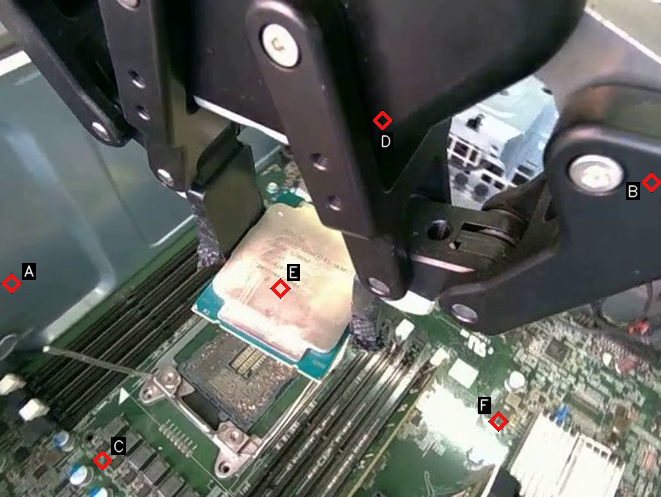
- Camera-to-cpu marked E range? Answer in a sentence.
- From the lens, the cpu marked E is about 14.1 centimeters away.
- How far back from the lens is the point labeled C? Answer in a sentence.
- The z-distance from the camera to the point labeled C is 22.9 centimeters.
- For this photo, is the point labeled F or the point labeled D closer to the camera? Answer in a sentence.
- Out of the point labeled F and the point labeled D, closest to the camera is the point labeled D.
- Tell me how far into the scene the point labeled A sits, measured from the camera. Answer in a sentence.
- The point labeled A appears at a camera distance of 22.4 centimeters.
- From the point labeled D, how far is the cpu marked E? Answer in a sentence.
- The distance from the point labeled D to the cpu marked E is 7.8 centimeters.
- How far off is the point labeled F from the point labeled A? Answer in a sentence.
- Measured point to point, the point labeled A and the point labeled F are 24.9 centimeters apart.
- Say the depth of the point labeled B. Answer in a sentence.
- From the lens, the point labeled B is about 5.8 centimeters away.
